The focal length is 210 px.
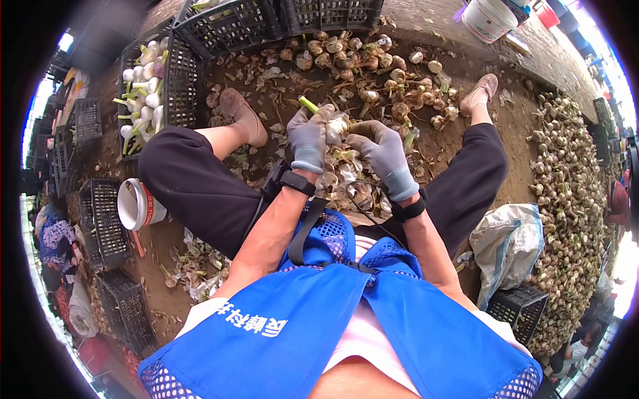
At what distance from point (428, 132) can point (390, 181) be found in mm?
461

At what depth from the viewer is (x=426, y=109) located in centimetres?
61.9

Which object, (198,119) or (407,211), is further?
(198,119)

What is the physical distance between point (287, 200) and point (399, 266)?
20.4 centimetres

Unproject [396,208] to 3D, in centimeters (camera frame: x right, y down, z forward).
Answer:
(10.4, 1.9, 33.4)

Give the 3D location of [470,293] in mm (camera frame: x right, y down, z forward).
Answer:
(599, 425, 681)

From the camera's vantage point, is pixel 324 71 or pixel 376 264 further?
pixel 324 71

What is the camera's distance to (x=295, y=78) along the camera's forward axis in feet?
1.95

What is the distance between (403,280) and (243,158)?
2.101ft

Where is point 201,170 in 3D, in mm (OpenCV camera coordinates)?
(-210, -42, 279)

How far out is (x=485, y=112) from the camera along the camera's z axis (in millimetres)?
500

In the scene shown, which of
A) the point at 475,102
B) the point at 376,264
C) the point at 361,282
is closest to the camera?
the point at 361,282

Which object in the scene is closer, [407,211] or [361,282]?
[361,282]

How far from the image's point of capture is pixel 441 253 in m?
0.30

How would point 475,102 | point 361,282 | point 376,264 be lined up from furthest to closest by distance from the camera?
point 475,102, point 376,264, point 361,282

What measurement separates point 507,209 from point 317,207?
785 millimetres

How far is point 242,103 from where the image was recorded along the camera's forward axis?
0.55 meters

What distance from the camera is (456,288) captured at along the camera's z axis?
0.911 feet

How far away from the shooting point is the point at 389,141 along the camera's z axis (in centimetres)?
30.2

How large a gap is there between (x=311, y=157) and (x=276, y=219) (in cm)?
11.2

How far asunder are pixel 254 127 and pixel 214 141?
0.699 ft

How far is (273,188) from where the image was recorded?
0.34 meters

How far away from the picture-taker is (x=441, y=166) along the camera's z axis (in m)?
0.66
